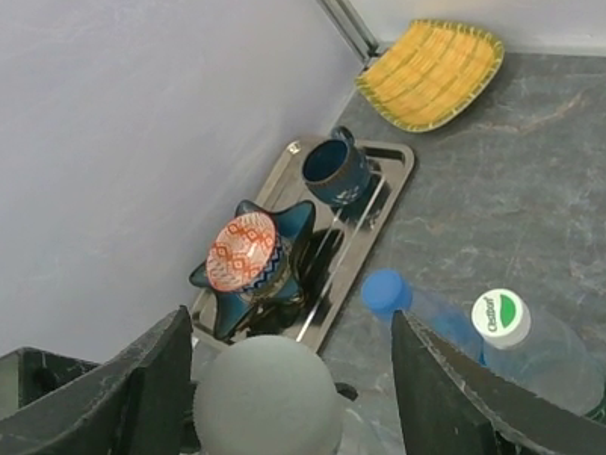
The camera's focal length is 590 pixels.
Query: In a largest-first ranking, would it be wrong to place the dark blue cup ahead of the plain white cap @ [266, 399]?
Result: no
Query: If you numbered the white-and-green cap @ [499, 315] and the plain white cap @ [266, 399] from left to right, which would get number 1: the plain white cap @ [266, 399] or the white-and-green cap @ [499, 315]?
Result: the plain white cap
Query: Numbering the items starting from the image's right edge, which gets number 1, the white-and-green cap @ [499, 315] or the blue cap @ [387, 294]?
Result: the white-and-green cap
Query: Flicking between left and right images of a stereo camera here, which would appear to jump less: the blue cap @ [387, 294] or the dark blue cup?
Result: the dark blue cup
